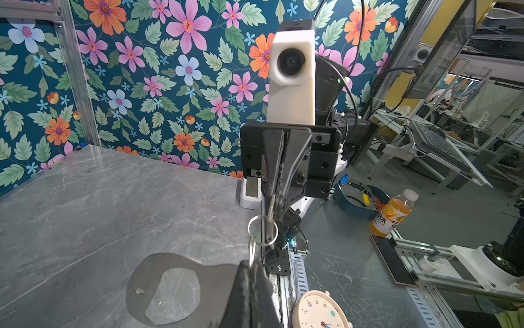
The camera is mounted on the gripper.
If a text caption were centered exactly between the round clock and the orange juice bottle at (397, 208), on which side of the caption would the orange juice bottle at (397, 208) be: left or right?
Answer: Right.
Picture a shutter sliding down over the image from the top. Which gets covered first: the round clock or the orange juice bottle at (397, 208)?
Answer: The orange juice bottle.
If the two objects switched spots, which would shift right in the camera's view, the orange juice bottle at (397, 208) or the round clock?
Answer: The round clock.
